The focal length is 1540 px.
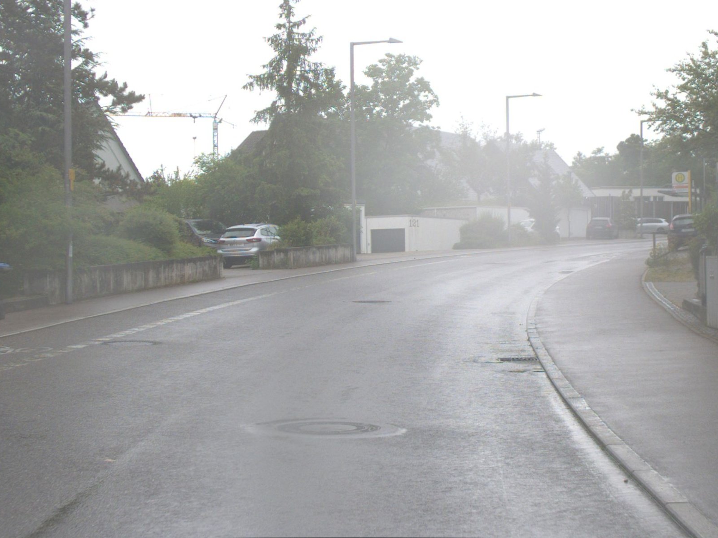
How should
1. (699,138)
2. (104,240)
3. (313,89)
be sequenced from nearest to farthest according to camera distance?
1. (699,138)
2. (104,240)
3. (313,89)

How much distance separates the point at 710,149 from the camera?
77.8 ft

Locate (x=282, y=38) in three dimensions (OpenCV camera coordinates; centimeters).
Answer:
(-292, -882, 5903)

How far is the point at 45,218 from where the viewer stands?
95.5 feet

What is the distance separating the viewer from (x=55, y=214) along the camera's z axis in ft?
97.3

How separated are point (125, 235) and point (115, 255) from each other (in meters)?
1.81

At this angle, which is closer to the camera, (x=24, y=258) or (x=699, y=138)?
(x=699, y=138)

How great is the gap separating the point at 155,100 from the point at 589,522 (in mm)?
30353

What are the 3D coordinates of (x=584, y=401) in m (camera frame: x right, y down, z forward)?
(2.12, 1.23, 14.45)

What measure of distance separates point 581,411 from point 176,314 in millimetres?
15330

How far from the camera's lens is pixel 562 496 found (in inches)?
372

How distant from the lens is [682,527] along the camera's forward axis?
846cm

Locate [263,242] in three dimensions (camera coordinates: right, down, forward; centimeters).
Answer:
(-326, -90, 5244)

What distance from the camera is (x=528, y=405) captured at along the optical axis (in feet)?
47.9

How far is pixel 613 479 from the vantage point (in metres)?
10.3

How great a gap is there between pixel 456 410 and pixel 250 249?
3877 centimetres

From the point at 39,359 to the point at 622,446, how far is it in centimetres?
923

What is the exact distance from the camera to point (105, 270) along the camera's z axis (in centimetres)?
3178

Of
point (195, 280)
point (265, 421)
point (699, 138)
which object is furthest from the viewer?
point (195, 280)

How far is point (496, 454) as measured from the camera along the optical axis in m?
11.4

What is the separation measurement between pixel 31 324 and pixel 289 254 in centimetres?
2575

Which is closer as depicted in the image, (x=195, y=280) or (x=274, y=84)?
(x=195, y=280)

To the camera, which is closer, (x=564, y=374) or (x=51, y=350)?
(x=564, y=374)
